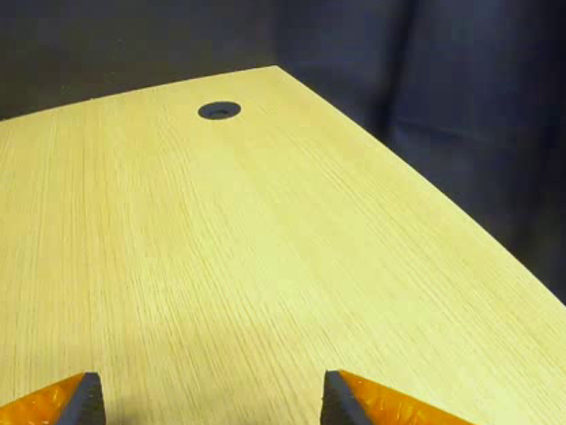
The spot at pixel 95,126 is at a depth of 51.3 cm.
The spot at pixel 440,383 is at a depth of 24.1 cm.
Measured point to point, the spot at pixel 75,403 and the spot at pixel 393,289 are 24.1 cm apart.
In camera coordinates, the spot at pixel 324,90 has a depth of 70.4 cm.
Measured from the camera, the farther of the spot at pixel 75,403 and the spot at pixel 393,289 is the spot at pixel 393,289.
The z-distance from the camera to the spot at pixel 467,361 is 25.3 cm.
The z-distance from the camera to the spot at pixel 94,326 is 27.2 cm.
